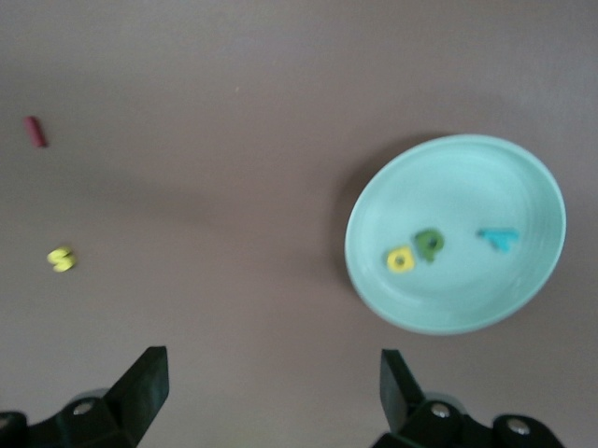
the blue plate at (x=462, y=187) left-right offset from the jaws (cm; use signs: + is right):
16
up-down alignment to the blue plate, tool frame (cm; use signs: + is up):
7
